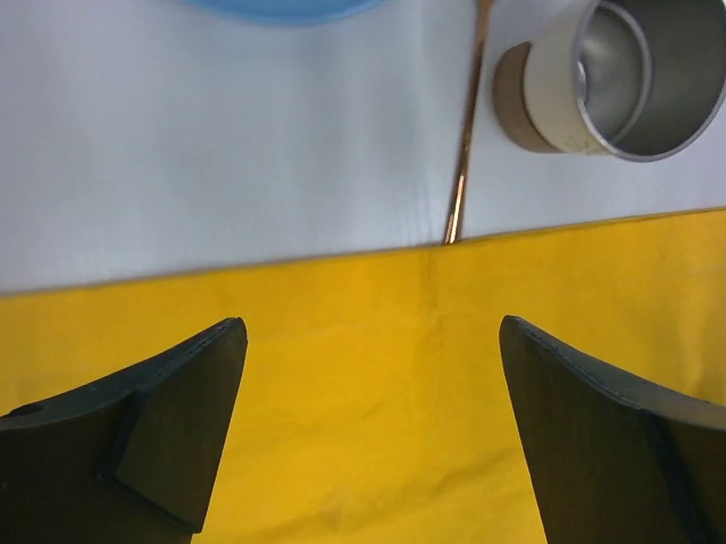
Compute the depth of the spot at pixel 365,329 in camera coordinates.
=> Approx. 26.2 centimeters.
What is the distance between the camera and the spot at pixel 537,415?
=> Approx. 11.4 centimeters.
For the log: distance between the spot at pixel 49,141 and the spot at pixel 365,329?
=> Approx. 18.4 centimeters.
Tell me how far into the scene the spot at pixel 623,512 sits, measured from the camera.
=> Approx. 7.5 centimeters.
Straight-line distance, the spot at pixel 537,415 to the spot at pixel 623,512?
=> Approx. 3.9 centimeters.
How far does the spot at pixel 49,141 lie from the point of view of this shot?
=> Approx. 20.6 centimeters.
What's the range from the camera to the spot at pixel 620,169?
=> Approx. 27.4 centimeters.
